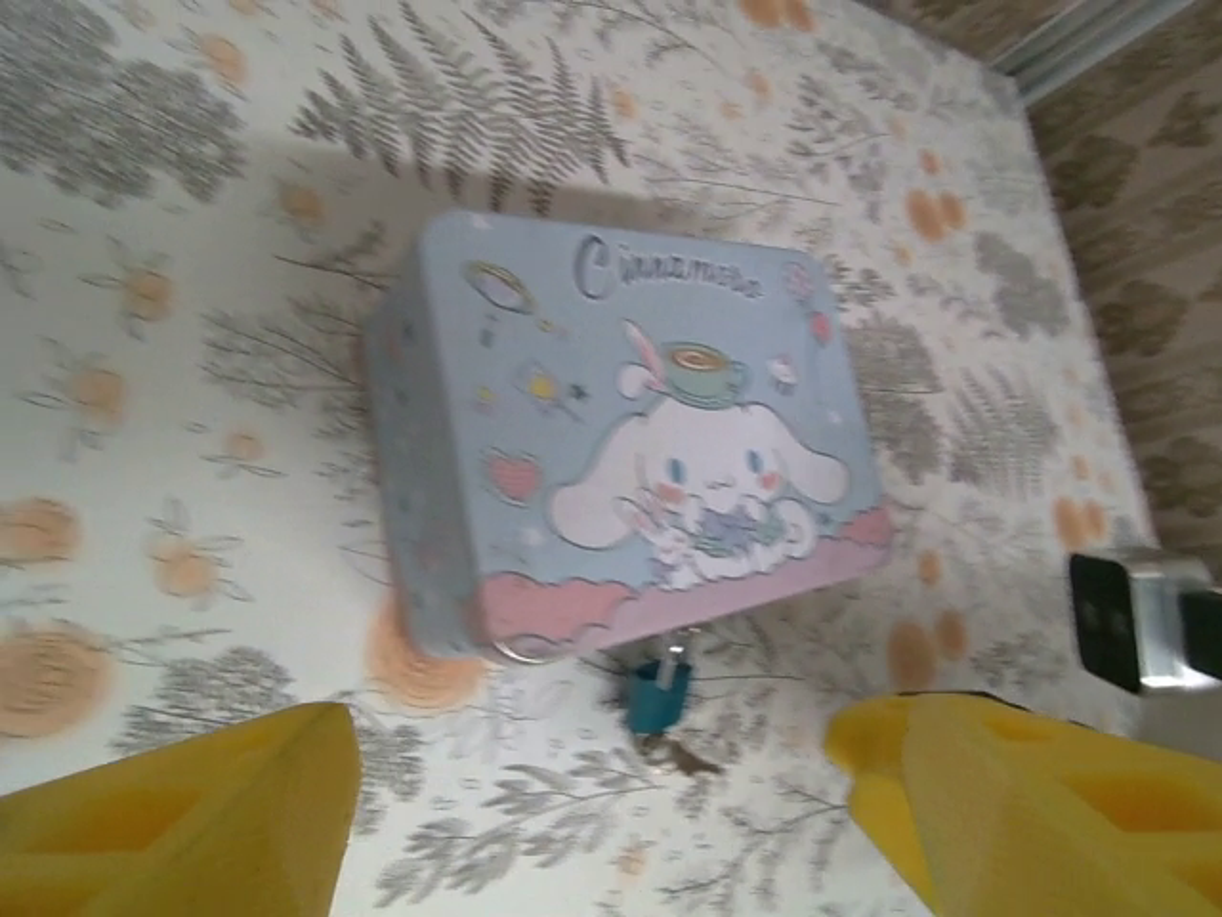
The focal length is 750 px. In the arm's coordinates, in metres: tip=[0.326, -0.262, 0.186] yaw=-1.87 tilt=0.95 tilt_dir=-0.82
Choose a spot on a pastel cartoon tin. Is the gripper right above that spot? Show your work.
Pastel cartoon tin: pixel (621, 428)
Spot straight below the gripper: (313, 727)
Offset right in the image: about 0.062 m
Offset up in the image: about 0.085 m
Image right, in the arm's axes = (cos(yaw), sin(yaw)) = (cos(-1.87), sin(-1.87)) = (-0.295, -0.956)
Image up, in the arm's axes = (-sin(yaw), cos(yaw)) = (0.956, -0.295)
Move = offset right * image right + offset up * image up = 0.062 * (-0.295, -0.956) + 0.085 * (0.956, -0.295) = (0.063, -0.084) m
Goal = tip + move = (0.326, -0.262) + (0.063, -0.084) = (0.389, -0.346) m
Distance to move = sqrt(0.063^2 + (-0.084)^2) = 0.105 m
Lined up (within 0.02 m)? 0.105 >= 0.02, so no
